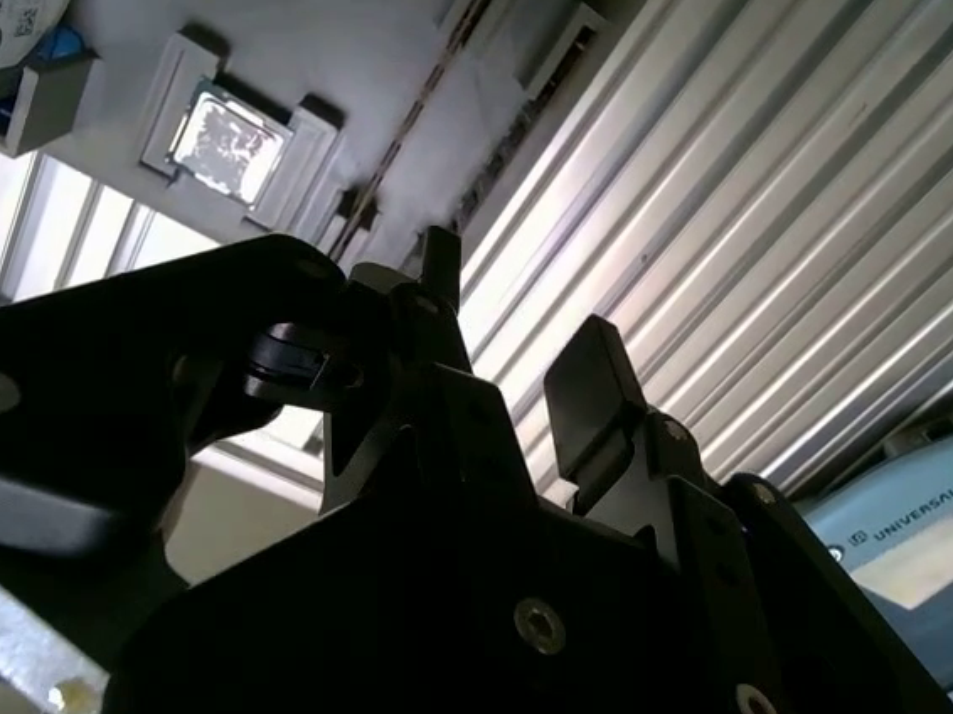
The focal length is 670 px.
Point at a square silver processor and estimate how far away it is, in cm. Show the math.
Position in the image: (228, 147)
Endpoints: (182, 121), (275, 168)
Size in pixels = √((275 - 182)² + (168 - 121)²) = 104 px
Physical size ≈ 3.7 cm
Distance = focal length × physical size / size in pixels = 670 × 3.7 / 104 = 23.8 cm
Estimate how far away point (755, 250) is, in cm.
29.9
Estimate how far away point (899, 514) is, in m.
0.333
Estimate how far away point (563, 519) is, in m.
0.084
